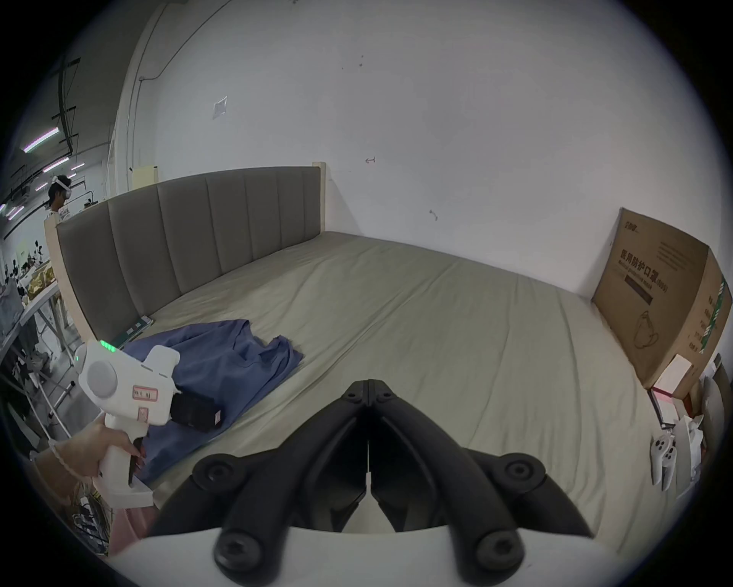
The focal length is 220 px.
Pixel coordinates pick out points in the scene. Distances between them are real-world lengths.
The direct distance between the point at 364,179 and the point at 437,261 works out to 537 mm.
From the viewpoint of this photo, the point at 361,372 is 361 mm away.
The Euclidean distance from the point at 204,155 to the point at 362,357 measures 2235 mm.
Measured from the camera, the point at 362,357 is 392 mm away.
